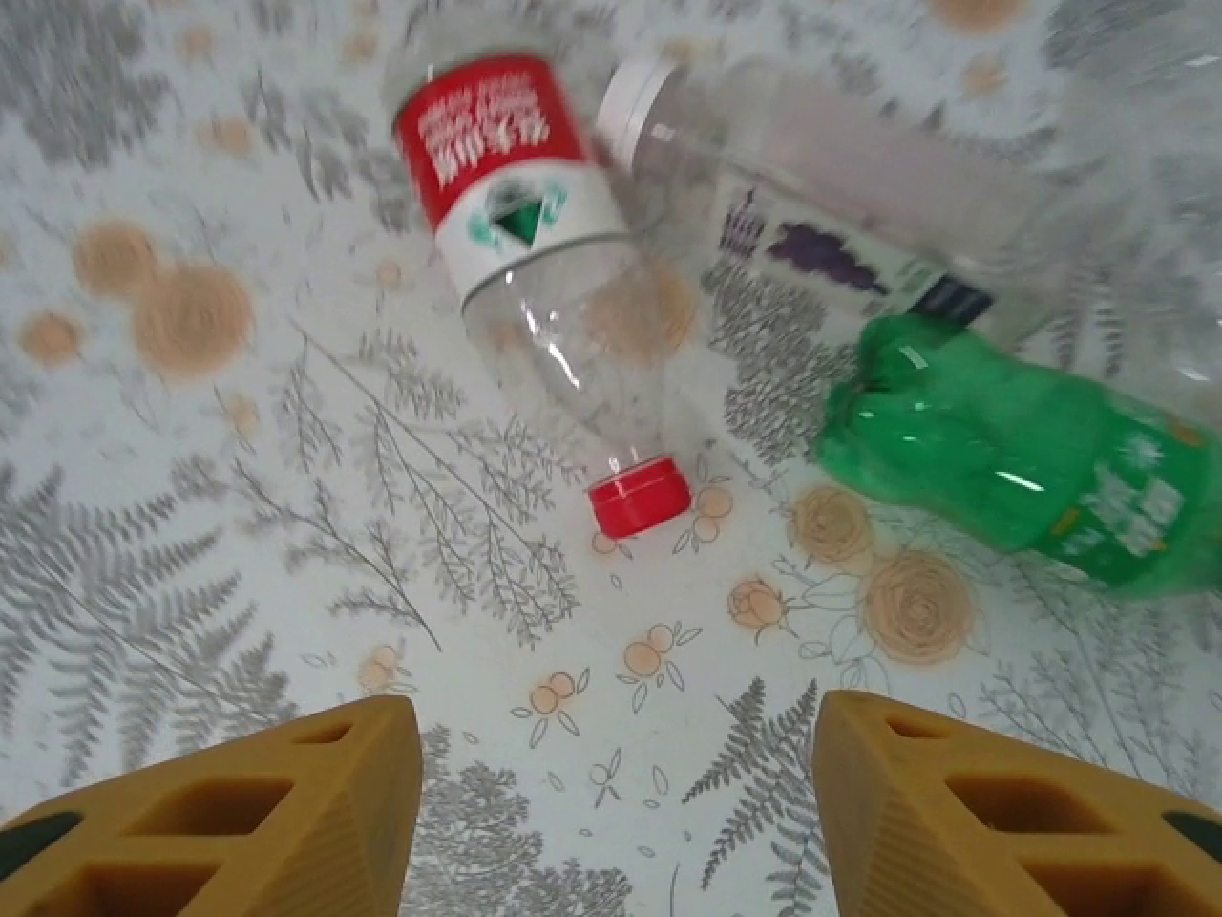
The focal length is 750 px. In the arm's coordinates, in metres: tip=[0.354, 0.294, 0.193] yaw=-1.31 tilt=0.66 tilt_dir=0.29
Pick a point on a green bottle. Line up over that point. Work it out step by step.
Green bottle: pixel (1012, 449)
Going straight down, the gripper lands at: (628, 652)
Error right in the image ~ 0.113 m
Error up in the image ~ 0.059 m
Image right, in the arm's axes = (cos(yaw), sin(yaw)) = (cos(-1.31), sin(-1.31)) = (0.258, -0.966)
Image up, in the arm's axes = (-sin(yaw), cos(yaw)) = (0.966, 0.258)
Move = error right * image right + error up * image up = 0.113 * (0.258, -0.966) + 0.059 * (0.966, 0.258) = (0.086, -0.094) m
Goal = tip + move = (0.354, 0.294) + (0.086, -0.094) = (0.440, 0.200) m
Distance to move = sqrt(0.086**2 + (-0.094)**2) = 0.127 m
Lined up to begin with (within 0.02 m)? 0.127 >= 0.02, so no
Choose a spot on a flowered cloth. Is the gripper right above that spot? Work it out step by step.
Flowered cloth: pixel (249, 574)
Going straight down, the gripper lands at: (628, 652)
Error right in the image ~ -0.139 m
Error up in the image ~ 0.028 m
Image right, in the arm's axes = (cos(yaw), sin(yaw)) = (cos(-1.31), sin(-1.31)) = (0.258, -0.966)
Image up, in the arm's axes = (-sin(yaw), cos(yaw)) = (0.966, 0.258)
Move = error right * image right + error up * image up = -0.139 * (0.258, -0.966) + 0.028 * (0.966, 0.258) = (-0.009, 0.141) m
Goal = tip + move = (0.354, 0.294) + (-0.009, 0.141) = (0.345, 0.435) m
Distance to move = sqrt((-0.009)**2 + 0.141**2) = 0.141 m
Lined up (within 0.02 m)? 0.141 >= 0.02, so no
